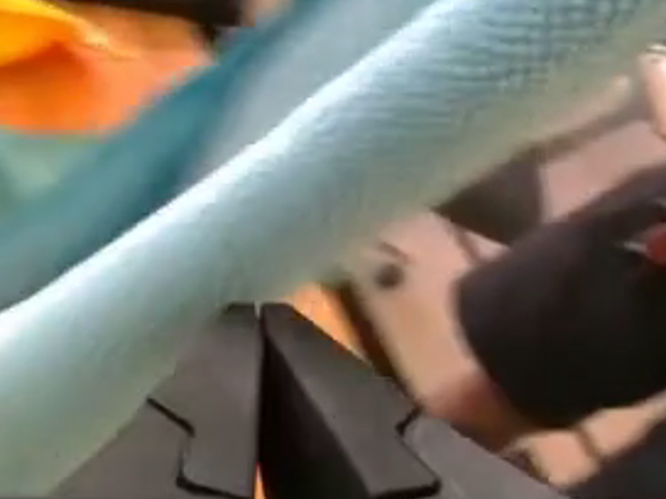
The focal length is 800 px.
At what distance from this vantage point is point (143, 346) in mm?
107

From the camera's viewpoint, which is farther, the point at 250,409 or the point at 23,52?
the point at 23,52

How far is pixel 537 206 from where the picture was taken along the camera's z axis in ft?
5.036

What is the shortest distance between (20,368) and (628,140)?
170.5 centimetres

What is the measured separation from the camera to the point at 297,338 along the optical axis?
3.56 inches

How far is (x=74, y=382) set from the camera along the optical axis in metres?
0.106

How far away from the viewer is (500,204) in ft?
4.871

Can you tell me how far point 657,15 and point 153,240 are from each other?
73 millimetres

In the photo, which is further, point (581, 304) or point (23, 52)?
point (581, 304)

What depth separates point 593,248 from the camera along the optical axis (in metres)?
0.886

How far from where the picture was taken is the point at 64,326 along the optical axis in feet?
0.346

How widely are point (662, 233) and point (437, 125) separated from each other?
0.771 meters

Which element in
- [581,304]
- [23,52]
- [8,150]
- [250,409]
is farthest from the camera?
[581,304]

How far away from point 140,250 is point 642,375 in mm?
841

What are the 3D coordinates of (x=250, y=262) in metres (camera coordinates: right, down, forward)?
(-0.011, 0.002, 0.107)

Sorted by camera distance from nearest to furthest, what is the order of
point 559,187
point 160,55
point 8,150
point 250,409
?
1. point 250,409
2. point 8,150
3. point 160,55
4. point 559,187

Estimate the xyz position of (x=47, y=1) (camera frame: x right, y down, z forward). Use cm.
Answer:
(-20.3, -17.8, 53.2)

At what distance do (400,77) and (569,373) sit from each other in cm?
85.6

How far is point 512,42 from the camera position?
0.355 ft

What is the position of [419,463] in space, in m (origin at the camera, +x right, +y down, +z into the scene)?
(0.006, 0.017, 0.066)

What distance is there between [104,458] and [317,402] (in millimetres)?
23

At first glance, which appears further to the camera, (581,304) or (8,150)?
(581,304)

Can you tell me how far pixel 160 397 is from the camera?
0.239 feet
